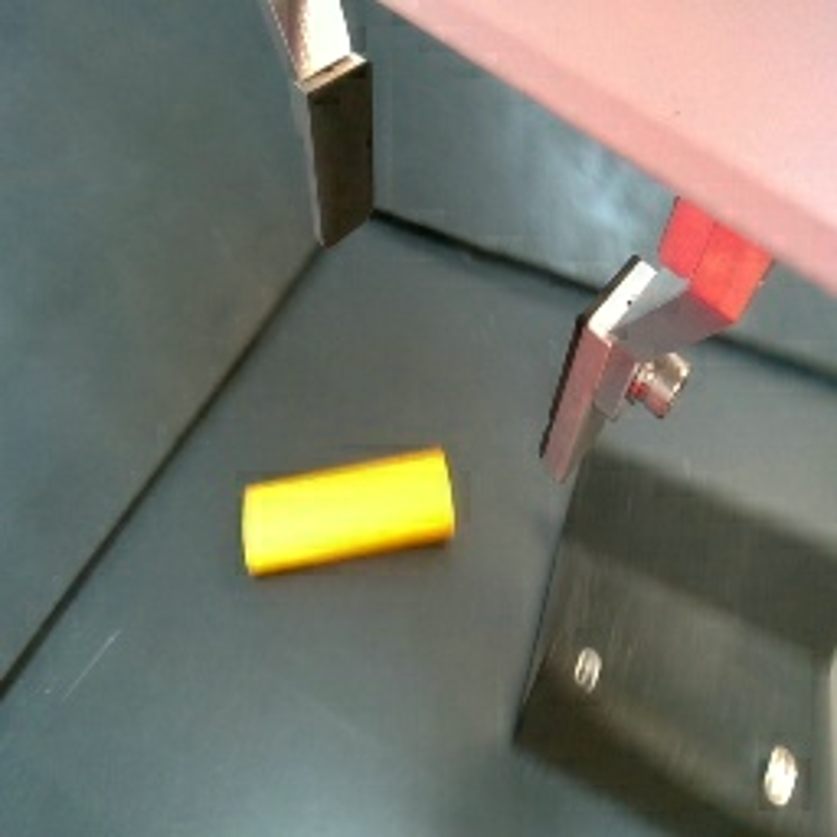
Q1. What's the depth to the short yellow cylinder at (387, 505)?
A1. 24.6 cm

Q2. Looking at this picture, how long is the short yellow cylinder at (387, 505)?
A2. 9.8 cm

